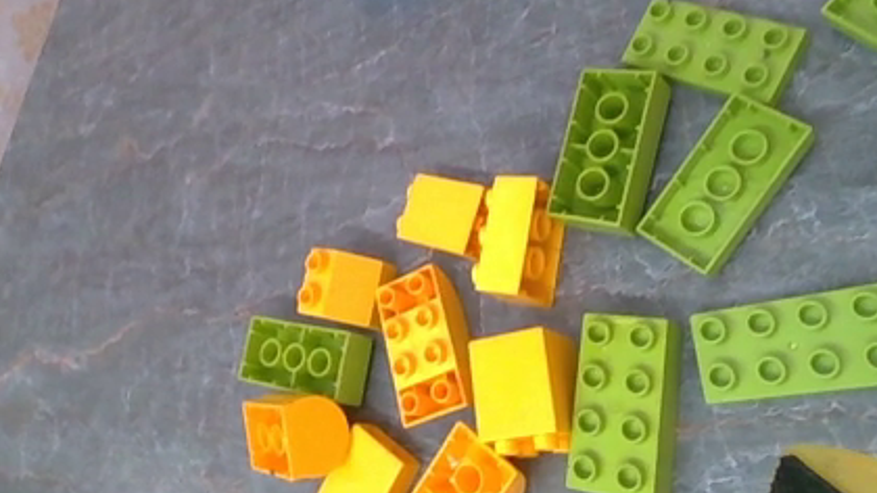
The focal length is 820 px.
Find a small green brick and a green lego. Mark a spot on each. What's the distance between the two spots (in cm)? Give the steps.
Small green brick: at (612, 134), depth ≈ 32.2 cm
Green lego: at (744, 159), depth ≈ 30.2 cm
Offset in the image plane ≈ 4.4 cm
Depth offset = 32.2 - 30.2 = 2.0 cm
Distance = √(offset in the image plane² + depth offset²) = √(4.4² + 2.0²) = 4.8 cm
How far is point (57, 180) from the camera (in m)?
0.609
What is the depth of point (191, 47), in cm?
55.6
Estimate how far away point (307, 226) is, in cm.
43.7
